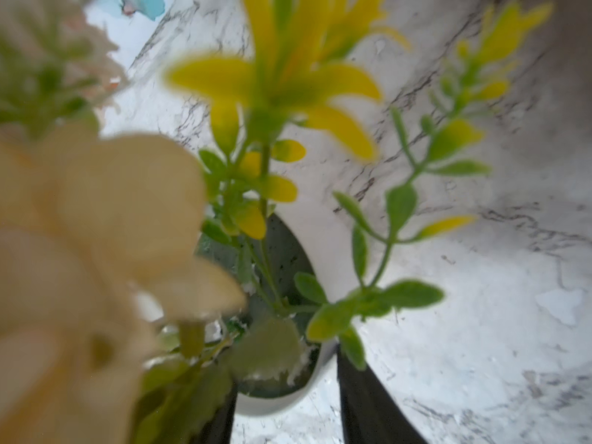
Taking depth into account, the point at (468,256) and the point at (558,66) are 86mm apart.
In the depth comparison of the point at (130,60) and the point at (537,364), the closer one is the point at (537,364).
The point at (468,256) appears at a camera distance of 130mm.
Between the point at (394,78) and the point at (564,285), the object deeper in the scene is the point at (394,78).
